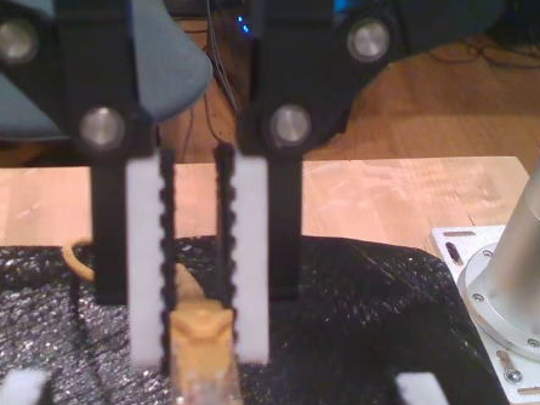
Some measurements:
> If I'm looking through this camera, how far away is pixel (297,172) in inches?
5.2in
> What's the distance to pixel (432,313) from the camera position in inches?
19.4in
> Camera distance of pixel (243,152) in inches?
5.1in
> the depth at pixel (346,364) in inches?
17.9in
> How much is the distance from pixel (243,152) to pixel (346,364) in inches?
13.6in
